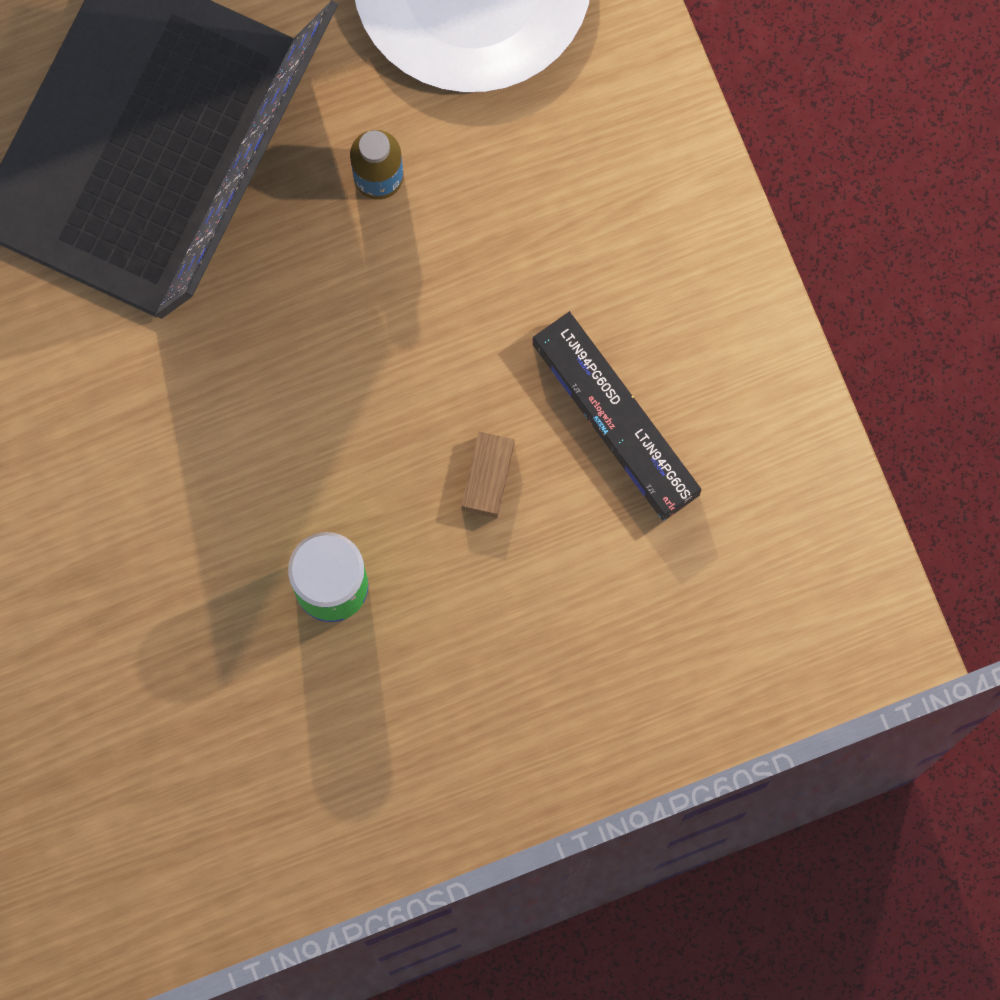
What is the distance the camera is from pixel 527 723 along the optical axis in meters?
3.471

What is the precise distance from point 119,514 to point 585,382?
1.600 ft

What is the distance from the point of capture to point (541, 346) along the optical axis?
3499 mm

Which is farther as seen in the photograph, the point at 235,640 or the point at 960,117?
the point at 960,117

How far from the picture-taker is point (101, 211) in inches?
139.86

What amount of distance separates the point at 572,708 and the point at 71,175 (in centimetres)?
74.8

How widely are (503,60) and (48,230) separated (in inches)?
19.58

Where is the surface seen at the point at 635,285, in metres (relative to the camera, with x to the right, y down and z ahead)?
(0.138, -0.219, 3.550)

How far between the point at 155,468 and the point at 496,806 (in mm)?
485

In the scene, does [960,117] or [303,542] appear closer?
[303,542]

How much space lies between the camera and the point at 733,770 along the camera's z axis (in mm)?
3122

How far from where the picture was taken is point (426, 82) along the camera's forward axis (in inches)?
140.38

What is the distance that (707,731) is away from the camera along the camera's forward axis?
346.9 centimetres

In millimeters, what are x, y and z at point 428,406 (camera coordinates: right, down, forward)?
(-72, -95, 3529)

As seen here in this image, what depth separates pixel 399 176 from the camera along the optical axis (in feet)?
11.586

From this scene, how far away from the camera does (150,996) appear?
3424 mm
